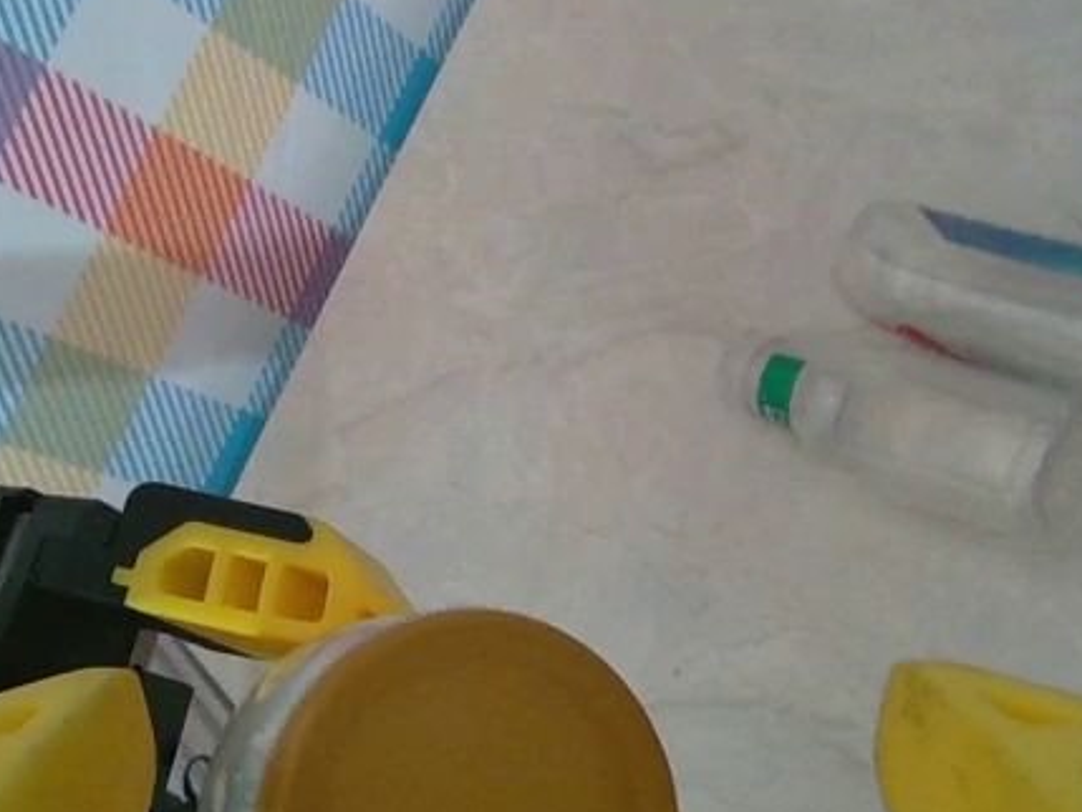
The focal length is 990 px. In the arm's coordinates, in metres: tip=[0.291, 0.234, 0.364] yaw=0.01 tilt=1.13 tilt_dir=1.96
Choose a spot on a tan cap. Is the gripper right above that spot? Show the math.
Tan cap: pixel (455, 783)
Going straight down, the gripper lands at: (511, 717)
Error right in the picture ≈ -0.005 m
Error up in the picture ≈ -0.006 m
Picture right, in the arm's axes = (cos(yaw), sin(yaw)) = (cos(0.01), sin(0.01)) = (1.000, 0.010)
Picture up, in the arm's axes = (-sin(yaw), cos(yaw)) = (-0.010, 1.000)
Move = error right × picture right + error up × picture up = -0.005 × (1.000, 0.010) + (-0.006) × (-0.010, 1.000) = (-0.005, -0.006) m
Goal = tip + move = (0.291, 0.234) + (-0.005, -0.006) = (0.286, 0.228) m
Length of the move = √((-0.005)² + (-0.006)²) = 0.008 m
Lined up (within 0.02 m)? 0.008 < 0.02, so yes
